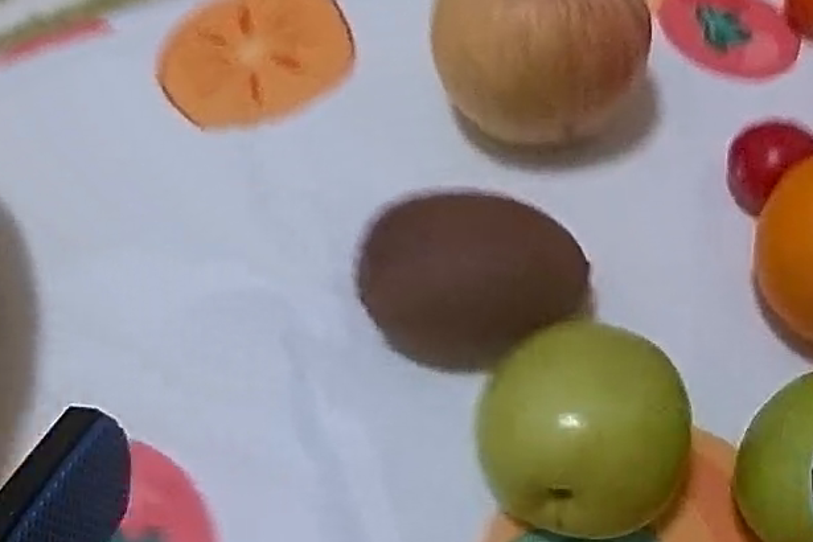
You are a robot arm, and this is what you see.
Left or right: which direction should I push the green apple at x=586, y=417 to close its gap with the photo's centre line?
Left
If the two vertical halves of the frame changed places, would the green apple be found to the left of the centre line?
Yes
